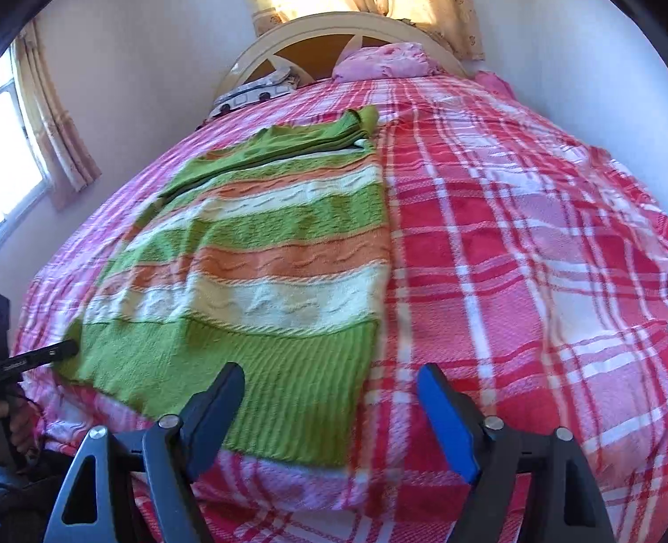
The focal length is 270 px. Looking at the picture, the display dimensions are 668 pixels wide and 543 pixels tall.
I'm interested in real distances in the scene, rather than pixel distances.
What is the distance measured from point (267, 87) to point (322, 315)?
1.881 meters

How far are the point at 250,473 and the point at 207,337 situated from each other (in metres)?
0.101

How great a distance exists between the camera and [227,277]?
20.9 centimetres

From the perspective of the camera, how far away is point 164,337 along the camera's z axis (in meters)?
0.183

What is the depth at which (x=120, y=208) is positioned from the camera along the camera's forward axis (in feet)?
1.956

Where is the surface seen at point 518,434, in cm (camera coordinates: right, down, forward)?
(5.7, 4.8, 5.7)

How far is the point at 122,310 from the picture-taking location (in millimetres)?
222

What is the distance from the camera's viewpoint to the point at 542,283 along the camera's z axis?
0.137 m

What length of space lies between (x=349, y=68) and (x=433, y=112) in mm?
1199

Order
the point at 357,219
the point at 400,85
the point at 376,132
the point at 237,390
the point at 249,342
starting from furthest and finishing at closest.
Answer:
the point at 400,85
the point at 376,132
the point at 357,219
the point at 249,342
the point at 237,390

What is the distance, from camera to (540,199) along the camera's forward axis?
0.184 metres

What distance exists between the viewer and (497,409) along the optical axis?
9.5 centimetres

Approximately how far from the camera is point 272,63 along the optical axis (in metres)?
1.619

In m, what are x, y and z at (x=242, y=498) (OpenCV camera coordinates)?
(-0.053, 0.129, 0.109)

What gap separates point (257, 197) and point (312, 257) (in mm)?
128

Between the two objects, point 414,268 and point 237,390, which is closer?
point 237,390

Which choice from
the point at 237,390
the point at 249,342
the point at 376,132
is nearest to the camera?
the point at 237,390

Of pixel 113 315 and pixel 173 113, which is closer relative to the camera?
pixel 113 315

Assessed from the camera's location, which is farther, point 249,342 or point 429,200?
point 429,200

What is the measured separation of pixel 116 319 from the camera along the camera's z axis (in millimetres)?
216

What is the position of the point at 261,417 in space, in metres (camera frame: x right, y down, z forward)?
(-0.037, 0.073, 0.121)

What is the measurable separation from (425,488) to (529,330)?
95 mm

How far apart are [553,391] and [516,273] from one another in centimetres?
8.2
